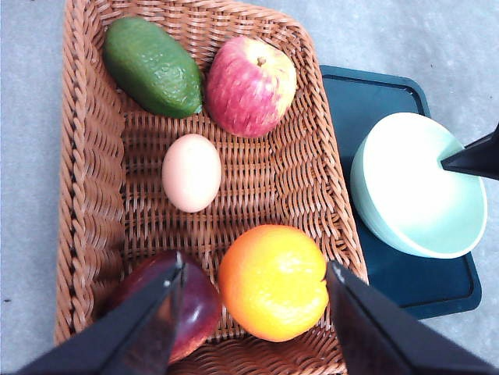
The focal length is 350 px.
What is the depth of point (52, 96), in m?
0.28
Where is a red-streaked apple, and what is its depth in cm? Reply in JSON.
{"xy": [249, 87], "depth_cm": 25.8}
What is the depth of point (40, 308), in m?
0.23
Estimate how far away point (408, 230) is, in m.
0.36
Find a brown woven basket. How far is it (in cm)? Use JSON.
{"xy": [94, 196], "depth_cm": 22.0}
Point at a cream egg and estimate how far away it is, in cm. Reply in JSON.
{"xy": [192, 173], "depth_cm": 25.0}
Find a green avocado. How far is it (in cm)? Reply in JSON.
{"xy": [153, 68], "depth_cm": 25.4}
